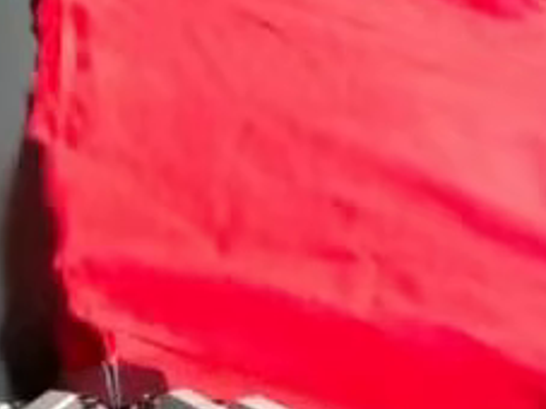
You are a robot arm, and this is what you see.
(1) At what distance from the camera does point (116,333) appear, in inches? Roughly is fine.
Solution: 10 in
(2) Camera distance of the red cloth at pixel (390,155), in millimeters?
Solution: 385 mm
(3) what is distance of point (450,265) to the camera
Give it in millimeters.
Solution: 341 mm
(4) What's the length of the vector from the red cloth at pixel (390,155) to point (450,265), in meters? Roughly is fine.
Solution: 0.07 m
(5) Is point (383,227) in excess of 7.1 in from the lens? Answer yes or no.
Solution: Yes
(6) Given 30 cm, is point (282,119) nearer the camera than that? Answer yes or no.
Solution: No
